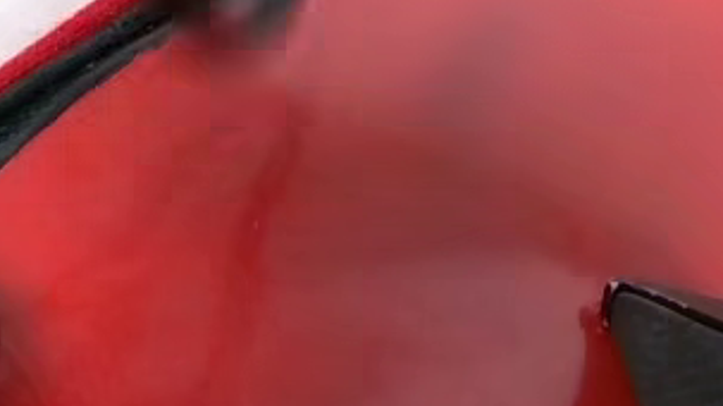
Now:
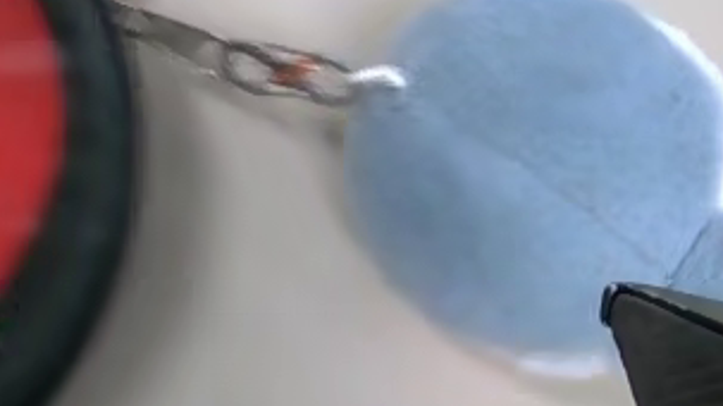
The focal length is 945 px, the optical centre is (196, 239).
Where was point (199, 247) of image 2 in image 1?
out of view
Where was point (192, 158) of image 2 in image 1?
out of view
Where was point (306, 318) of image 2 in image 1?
out of view
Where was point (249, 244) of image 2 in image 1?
out of view
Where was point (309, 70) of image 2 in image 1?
out of view
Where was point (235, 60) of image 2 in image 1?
out of view
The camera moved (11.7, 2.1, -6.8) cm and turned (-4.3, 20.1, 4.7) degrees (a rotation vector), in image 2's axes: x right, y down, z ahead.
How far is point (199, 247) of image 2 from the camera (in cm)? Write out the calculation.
Match in image 1: out of view, so can't triangulate
Estimated depth: about 21.8 cm
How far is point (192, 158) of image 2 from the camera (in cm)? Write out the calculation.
Match in image 1: out of view, so can't triangulate
Estimated depth: about 22.5 cm
